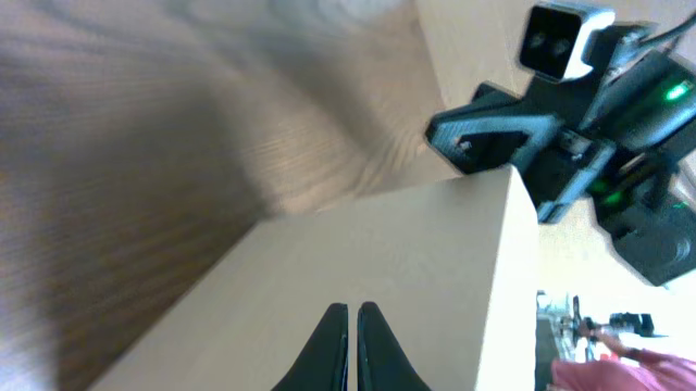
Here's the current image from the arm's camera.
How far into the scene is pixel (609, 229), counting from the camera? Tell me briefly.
Looking through the camera, pixel (609, 229) is about 275 millimeters away.
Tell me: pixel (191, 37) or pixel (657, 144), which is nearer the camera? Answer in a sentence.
Checking pixel (191, 37) against pixel (657, 144), the one with less depth is pixel (657, 144).
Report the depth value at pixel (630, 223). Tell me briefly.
The camera's distance to pixel (630, 223) comes out to 267 millimeters.
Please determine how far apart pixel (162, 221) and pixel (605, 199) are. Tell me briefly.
From pixel (162, 221) to pixel (605, 199) it is 349 millimeters.
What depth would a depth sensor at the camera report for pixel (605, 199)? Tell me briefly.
The distance from the camera to pixel (605, 199) is 278 millimeters.
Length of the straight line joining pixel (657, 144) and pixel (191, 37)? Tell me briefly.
The 3D distance between pixel (657, 144) and pixel (191, 37) comes to 396 millimeters.
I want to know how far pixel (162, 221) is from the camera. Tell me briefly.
The z-distance from the camera to pixel (162, 221) is 274 millimeters.
